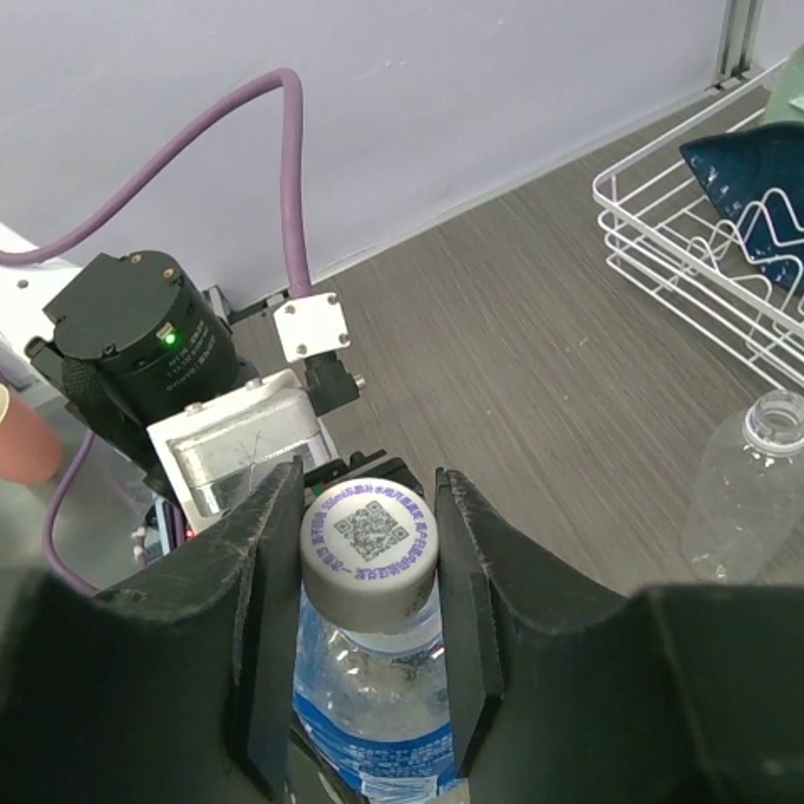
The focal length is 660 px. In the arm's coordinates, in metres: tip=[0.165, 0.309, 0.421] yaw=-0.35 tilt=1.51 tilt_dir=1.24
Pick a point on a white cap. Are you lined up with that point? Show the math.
White cap: pixel (371, 536)
Where the gripper would land if lowered vertically: (524, 751)
Offset right in the image ≈ 0.003 m
Offset up in the image ≈ -0.019 m (as if seen from straight overhead; perspective puts the point's pixel above the landing spot)
Image right, in the arm's axes = (cos(yaw), sin(yaw)) = (cos(-0.35), sin(-0.35)) = (0.939, -0.343)
Image up, in the arm's axes = (-sin(yaw), cos(yaw)) = (0.343, 0.939)
Move = offset right × image right + offset up × image up = 0.003 × (0.939, -0.343) + (-0.019) × (0.343, 0.939) = (-0.004, -0.019) m
Goal = tip + move = (0.165, 0.309) + (-0.004, -0.019) = (0.161, 0.290) m
Length of the move = √((-0.004)² + (-0.019)²) = 0.019 m
Lined up (within 0.02 m)? 0.019 < 0.02, so yes
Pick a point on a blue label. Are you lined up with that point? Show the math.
Blue label: pixel (404, 771)
Where the gripper would land if lowered vertically: (524, 751)
Offset right in the image ≈ -0.009 m
Offset up in the image ≈ -0.050 m
Image right, in the arm's axes = (cos(yaw), sin(yaw)) = (cos(-0.35), sin(-0.35)) = (0.939, -0.343)
Image up, in the arm's axes = (-sin(yaw), cos(yaw)) = (0.343, 0.939)
Move = offset right × image right + offset up × image up = -0.009 × (0.939, -0.343) + (-0.050) × (0.343, 0.939) = (-0.026, -0.044) m
Goal = tip + move = (0.165, 0.309) + (-0.026, -0.044) = (0.139, 0.265) m
Length of the move = √((-0.026)² + (-0.044)²) = 0.051 m
Lined up (within 0.02 m)? 0.051 ≥ 0.02, so no
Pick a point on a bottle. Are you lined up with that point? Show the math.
Bottle: pixel (757, 484)
Where the gripper would land if lowered vertically: (524, 751)
Offset right in the image ≈ 0.156 m
Offset up in the image ≈ 0.105 m
Image right, in the arm's axes = (cos(yaw), sin(yaw)) = (cos(-0.35), sin(-0.35)) = (0.939, -0.343)
Image up, in the arm's axes = (-sin(yaw), cos(yaw)) = (0.343, 0.939)
Move = offset right × image right + offset up × image up = 0.156 × (0.939, -0.343) + 0.105 × (0.343, 0.939) = (0.182, 0.045) m
Goal = tip + move = (0.165, 0.309) + (0.182, 0.045) = (0.347, 0.354) m
Length of the move = √(0.182² + 0.045²) = 0.187 m
Lined up (within 0.02 m)? 0.187 ≥ 0.02, so no
